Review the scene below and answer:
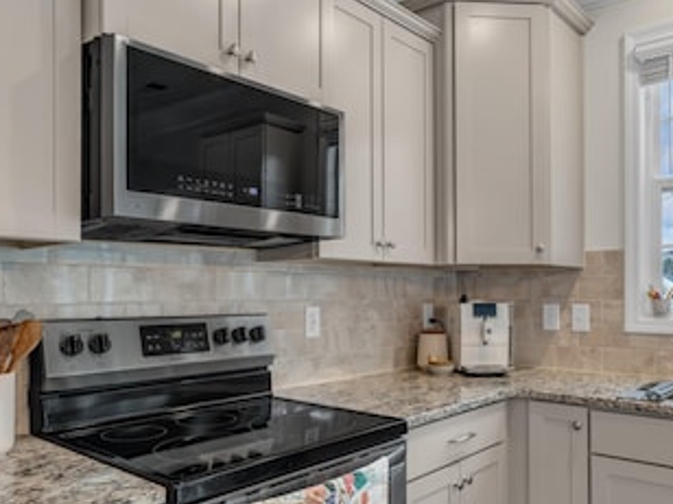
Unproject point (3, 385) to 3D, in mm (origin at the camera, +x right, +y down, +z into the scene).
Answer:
(-716, 290, 1372)

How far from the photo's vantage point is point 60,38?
58.1 inches

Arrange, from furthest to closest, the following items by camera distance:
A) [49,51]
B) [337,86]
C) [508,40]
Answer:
1. [508,40]
2. [337,86]
3. [49,51]

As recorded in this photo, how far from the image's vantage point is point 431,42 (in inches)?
105

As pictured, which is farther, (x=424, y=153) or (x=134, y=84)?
(x=424, y=153)

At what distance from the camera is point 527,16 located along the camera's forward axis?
8.63ft

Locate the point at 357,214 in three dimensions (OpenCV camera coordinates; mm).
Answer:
(76, -126, 2257)

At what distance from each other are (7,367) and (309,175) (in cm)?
92

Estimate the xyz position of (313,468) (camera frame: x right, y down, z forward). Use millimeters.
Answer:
(-52, 502, 1438)

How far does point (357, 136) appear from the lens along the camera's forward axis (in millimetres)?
2289

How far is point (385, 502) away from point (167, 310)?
0.87 m

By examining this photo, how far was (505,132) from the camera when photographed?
2621mm

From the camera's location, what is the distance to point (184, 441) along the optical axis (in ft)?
4.98

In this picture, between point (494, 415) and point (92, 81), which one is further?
point (494, 415)

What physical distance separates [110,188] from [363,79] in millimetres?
1189

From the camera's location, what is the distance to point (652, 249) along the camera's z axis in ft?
8.75

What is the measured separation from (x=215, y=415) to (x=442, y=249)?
119 cm

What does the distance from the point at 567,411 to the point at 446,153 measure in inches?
43.9

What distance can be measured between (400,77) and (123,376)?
1522 mm

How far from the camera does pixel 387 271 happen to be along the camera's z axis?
9.07 feet

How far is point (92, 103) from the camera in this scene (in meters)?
1.48

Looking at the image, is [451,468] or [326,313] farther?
[326,313]

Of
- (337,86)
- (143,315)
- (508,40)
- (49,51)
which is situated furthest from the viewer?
(508,40)
